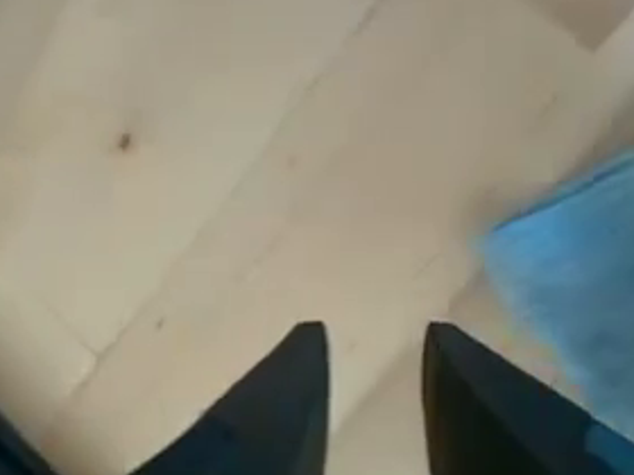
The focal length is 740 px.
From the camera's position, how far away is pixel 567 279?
16.7cm

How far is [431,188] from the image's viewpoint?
0.568 feet

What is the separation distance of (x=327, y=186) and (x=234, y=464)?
12.1 centimetres

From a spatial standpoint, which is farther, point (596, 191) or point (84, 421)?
point (84, 421)

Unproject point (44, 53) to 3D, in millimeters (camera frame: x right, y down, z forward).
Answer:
(-75, -51, 200)

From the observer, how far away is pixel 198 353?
0.199m

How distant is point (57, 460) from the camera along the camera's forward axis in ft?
0.719

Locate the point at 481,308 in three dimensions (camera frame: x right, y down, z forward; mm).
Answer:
(39, 17, 174)

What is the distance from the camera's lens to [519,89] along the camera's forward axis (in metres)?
0.164

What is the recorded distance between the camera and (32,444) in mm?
221

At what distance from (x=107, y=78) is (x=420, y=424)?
121mm

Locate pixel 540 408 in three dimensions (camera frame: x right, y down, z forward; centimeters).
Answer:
(2.3, 1.8, 7.7)

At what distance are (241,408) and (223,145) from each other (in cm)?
12.0

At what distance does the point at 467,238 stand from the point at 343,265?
0.031 metres

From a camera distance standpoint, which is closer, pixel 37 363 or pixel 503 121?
pixel 503 121

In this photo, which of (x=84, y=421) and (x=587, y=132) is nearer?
(x=587, y=132)

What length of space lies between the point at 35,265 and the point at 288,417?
0.519 ft

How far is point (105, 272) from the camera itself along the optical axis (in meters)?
0.204

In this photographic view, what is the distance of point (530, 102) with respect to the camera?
0.536ft

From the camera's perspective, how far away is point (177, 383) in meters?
0.202

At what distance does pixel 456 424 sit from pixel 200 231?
116 millimetres
